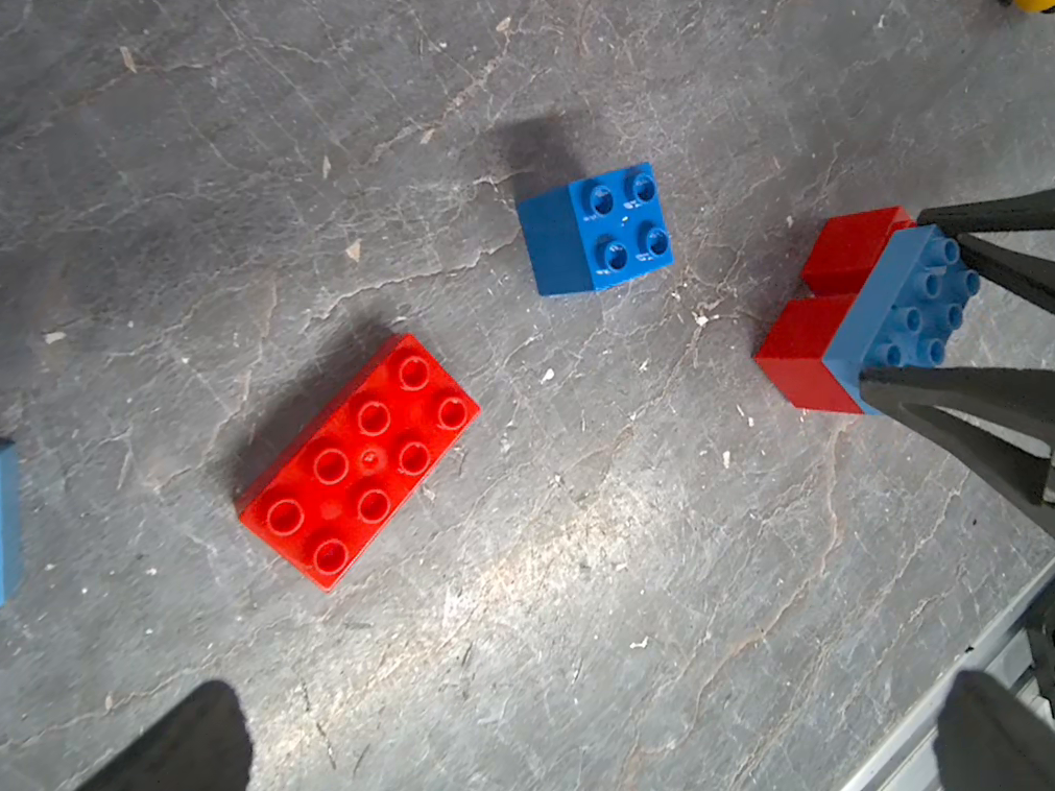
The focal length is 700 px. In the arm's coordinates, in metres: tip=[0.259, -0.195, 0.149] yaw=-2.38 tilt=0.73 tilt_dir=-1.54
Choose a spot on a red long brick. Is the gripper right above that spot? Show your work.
Red long brick: pixel (361, 460)
Where the gripper would land: (370, 540)
Offset right in the picture ~ -0.003 m
Offset up in the picture ~ 0.021 m
Picture right, in the arm's axes = (cos(yaw), sin(yaw)) = (cos(-2.38), sin(-2.38)) = (-0.724, -0.690)
Picture up, in the arm's axes = (-sin(yaw), cos(yaw)) = (0.690, -0.724)
Move = offset right * picture right + offset up * picture up = -0.003 * (-0.724, -0.690) + 0.021 * (0.690, -0.724) = (0.017, -0.013) m
Goal = tip + move = (0.259, -0.195) + (0.017, -0.013) = (0.276, -0.208) m
Distance to move = sqrt(0.017**2 + (-0.013)**2) = 0.021 m
Lined up (within 0.02 m)? 0.021 >= 0.02, so no
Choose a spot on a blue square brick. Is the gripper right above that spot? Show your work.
Blue square brick: pixel (598, 228)
Where the gripper would land: (370, 540)
Offset right in the picture ~ 0.064 m
Offset up in the picture ~ 0.086 m
Picture right, in the arm's axes = (cos(yaw), sin(yaw)) = (cos(-2.38), sin(-2.38)) = (-0.724, -0.690)
Picture up, in the arm's axes = (-sin(yaw), cos(yaw)) = (0.690, -0.724)
Move = offset right * picture right + offset up * picture up = 0.064 * (-0.724, -0.690) + 0.086 * (0.690, -0.724) = (0.013, -0.106) m
Goal = tip + move = (0.259, -0.195) + (0.013, -0.106) = (0.272, -0.301) m
Distance to move = sqrt(0.013**2 + (-0.106)**2) = 0.107 m
Lined up (within 0.02 m)? 0.107 >= 0.02, so no
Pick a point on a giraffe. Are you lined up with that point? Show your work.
Giraffe: pixel (804, 358)
Where the gripper would land: (370, 540)
Offset right in the picture ~ 0.164 m
Offset up in the picture ~ 0.048 m
Picture right, in the arm's axes = (cos(yaw), sin(yaw)) = (cos(-2.38), sin(-2.38)) = (-0.724, -0.690)
Picture up, in the arm's axes = (-sin(yaw), cos(yaw)) = (0.690, -0.724)
Move = offset right * picture right + offset up * picture up = 0.164 * (-0.724, -0.690) + 0.048 * (0.690, -0.724) = (-0.086, -0.148) m
Goal = tip + move = (0.259, -0.195) + (-0.086, -0.148) = (0.173, -0.343) m
Distance to move = sqrt((-0.086)**2 + (-0.148)**2) = 0.171 m
Lined up (within 0.02 m)? 0.171 >= 0.02, so no
